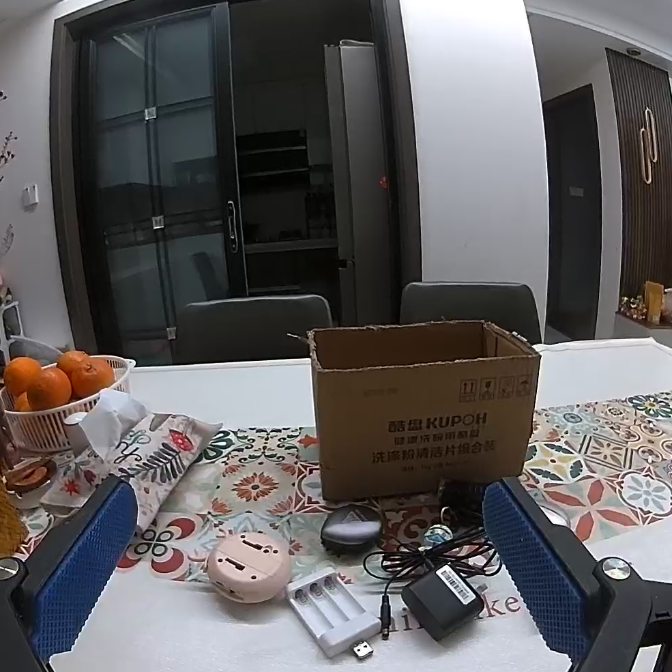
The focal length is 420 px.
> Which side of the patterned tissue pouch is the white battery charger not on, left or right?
left
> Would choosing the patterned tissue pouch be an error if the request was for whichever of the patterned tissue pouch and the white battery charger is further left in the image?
no
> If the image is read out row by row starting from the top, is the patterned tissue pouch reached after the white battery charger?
no
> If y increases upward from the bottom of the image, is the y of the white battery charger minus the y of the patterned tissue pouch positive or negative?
negative
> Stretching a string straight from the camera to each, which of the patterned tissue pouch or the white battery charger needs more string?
the patterned tissue pouch
